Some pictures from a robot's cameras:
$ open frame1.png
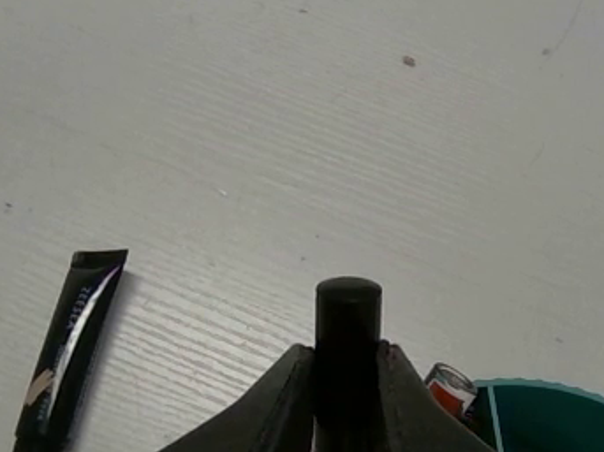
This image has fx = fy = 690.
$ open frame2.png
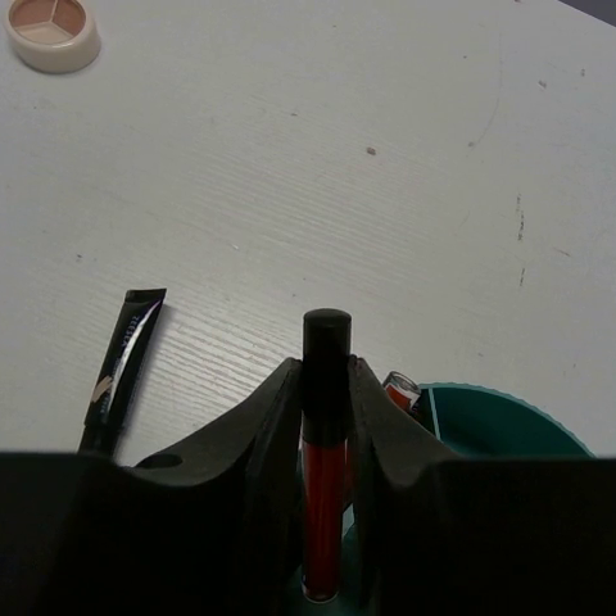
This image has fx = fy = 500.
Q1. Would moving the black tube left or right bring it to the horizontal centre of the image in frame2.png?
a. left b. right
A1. b.

